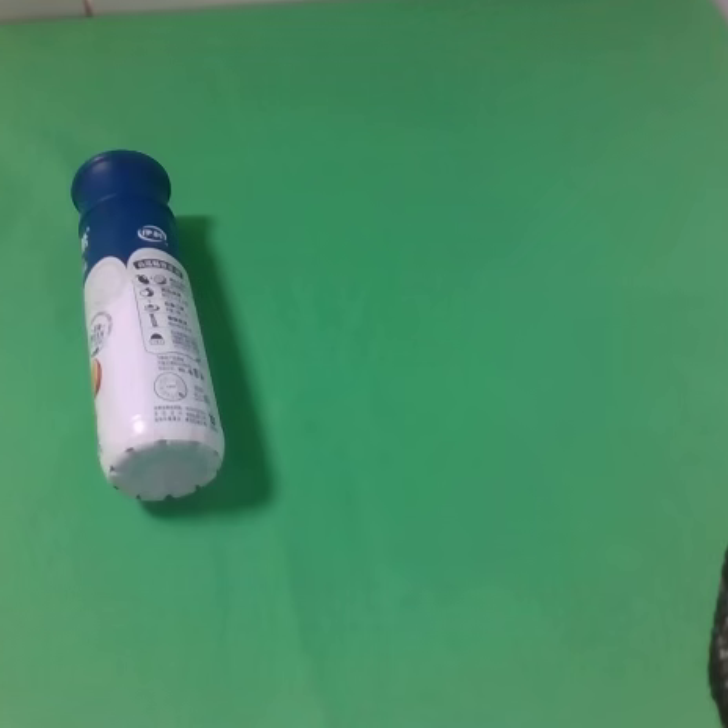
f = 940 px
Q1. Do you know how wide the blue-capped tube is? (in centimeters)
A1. 4.8 cm

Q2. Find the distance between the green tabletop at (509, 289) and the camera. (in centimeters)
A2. 48.3 cm

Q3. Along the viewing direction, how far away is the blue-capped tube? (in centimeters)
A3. 38.4 cm

